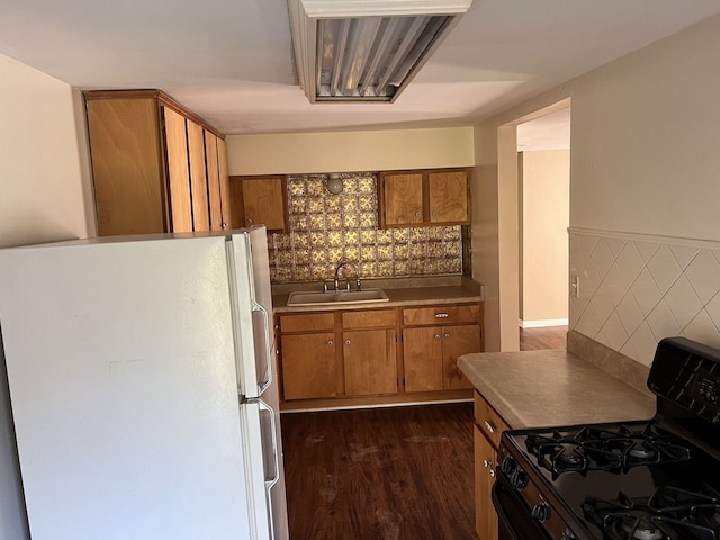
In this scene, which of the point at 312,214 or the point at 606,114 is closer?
the point at 606,114

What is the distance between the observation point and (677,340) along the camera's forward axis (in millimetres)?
1658

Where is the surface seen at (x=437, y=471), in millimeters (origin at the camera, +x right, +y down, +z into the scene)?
(459, 1204, 3152)

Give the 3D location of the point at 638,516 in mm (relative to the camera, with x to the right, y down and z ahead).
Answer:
(627, 556, 1191)

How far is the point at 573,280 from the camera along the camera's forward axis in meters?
2.54

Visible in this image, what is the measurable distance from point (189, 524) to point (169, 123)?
1688mm

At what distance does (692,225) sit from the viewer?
5.59ft

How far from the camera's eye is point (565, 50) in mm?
1924

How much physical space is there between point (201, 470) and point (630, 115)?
1.92 meters

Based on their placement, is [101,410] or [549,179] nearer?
[101,410]

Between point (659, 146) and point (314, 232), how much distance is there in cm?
304

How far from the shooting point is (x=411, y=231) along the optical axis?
181 inches

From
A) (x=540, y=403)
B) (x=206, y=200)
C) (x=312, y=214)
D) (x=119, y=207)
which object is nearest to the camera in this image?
(x=540, y=403)

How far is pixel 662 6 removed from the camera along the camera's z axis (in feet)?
4.86

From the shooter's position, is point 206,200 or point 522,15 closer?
point 522,15

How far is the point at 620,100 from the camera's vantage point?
2.06m

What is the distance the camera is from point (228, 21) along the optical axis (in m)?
1.49

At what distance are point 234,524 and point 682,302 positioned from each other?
1.56m

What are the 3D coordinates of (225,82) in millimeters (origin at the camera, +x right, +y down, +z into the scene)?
(-563, -785, 2215)

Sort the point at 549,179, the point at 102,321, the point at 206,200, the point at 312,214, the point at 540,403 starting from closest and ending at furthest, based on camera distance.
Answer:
the point at 102,321 < the point at 540,403 < the point at 206,200 < the point at 312,214 < the point at 549,179

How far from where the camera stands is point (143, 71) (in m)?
1.99

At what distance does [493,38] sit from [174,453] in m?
1.59

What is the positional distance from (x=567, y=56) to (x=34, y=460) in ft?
7.26
